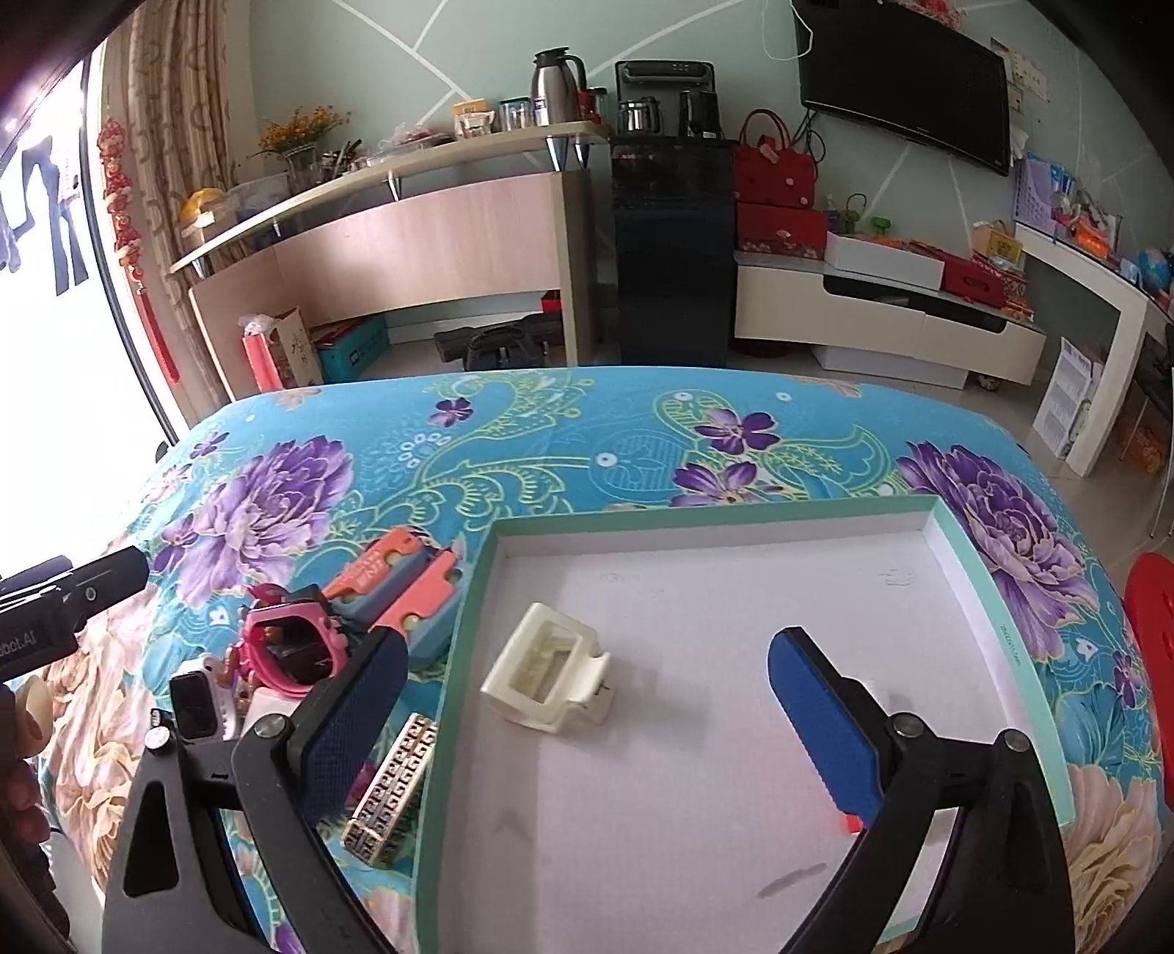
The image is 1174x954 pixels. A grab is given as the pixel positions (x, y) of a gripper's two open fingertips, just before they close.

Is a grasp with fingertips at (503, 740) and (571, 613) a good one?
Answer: Yes

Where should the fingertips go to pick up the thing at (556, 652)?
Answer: [[497, 637], [632, 719]]

